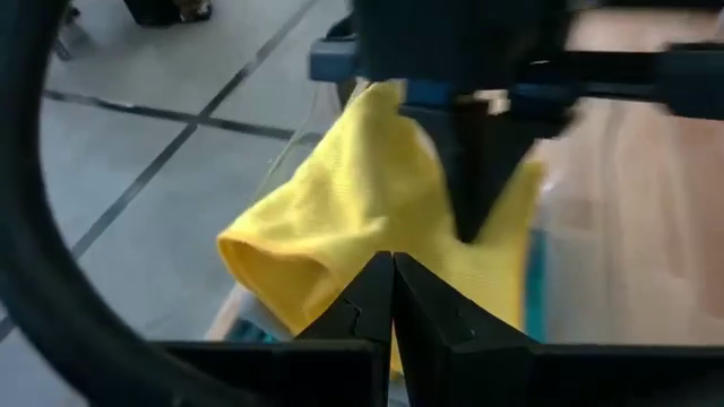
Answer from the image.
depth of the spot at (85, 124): 195.9cm
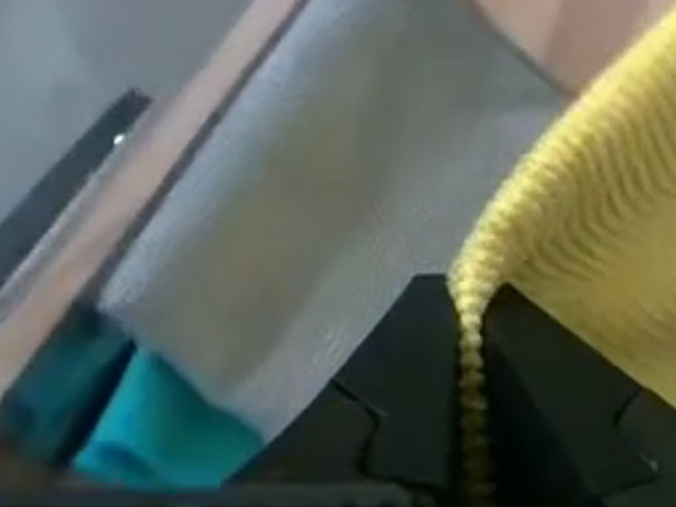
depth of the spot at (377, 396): 7.3cm
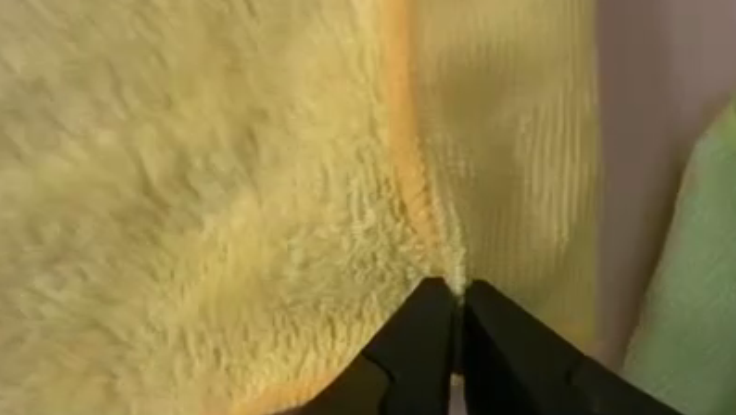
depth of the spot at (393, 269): 12.9cm
